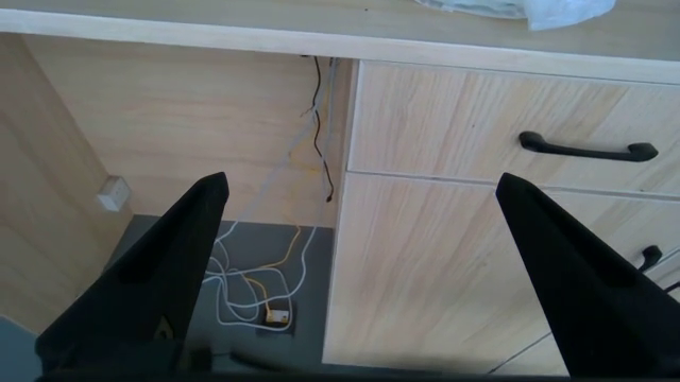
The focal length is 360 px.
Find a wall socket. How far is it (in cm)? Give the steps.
Pixel: (114, 192)
Edge pixels: (105, 208), (123, 179)
Size in the image = sqrt((123 - 105)^2 + (208 - 179)^2) = 34 px
True size ≈ 10.2 cm
Depth = focal length * true size / size in the image = 360 * 10.2 / 34 = 108.0 cm
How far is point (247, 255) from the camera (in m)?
1.23
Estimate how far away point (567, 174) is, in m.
0.36
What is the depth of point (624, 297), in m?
0.08
